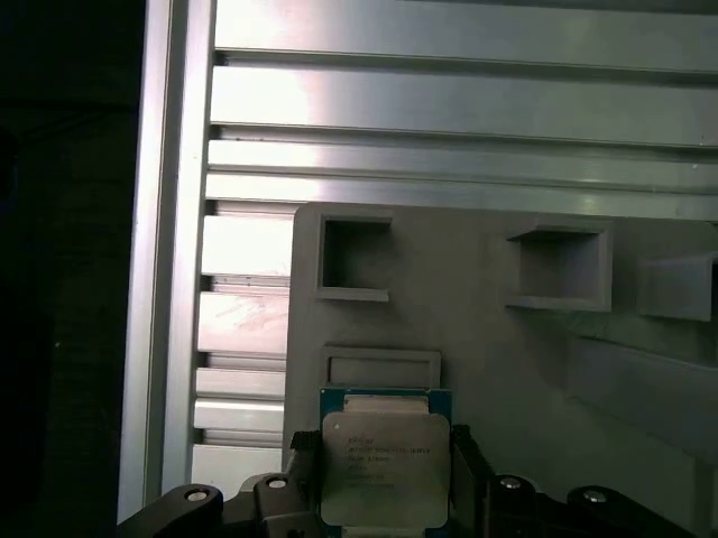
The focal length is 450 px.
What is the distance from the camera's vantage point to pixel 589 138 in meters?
0.233

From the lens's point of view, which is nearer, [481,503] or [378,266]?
[481,503]

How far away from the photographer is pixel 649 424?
0.536 feet

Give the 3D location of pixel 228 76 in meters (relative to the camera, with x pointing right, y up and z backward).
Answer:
(-0.068, 0.105, -0.235)

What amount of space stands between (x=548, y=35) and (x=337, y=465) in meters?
0.236

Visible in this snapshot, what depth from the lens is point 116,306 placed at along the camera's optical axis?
3.519 feet

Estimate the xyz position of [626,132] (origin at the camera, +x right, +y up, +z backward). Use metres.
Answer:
(0.143, 0.075, -0.233)

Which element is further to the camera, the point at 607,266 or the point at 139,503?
the point at 139,503

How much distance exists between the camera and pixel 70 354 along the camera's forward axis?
1070mm

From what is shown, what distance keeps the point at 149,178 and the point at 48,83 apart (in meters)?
1.142

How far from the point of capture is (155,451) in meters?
0.231

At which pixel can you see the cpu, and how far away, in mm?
(385, 471), 146 mm

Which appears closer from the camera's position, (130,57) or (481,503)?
(481,503)

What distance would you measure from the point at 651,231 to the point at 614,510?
174mm

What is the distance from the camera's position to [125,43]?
1.072 metres

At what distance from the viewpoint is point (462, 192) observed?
0.765 ft

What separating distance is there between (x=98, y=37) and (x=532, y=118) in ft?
3.981

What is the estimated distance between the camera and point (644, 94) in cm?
23.3
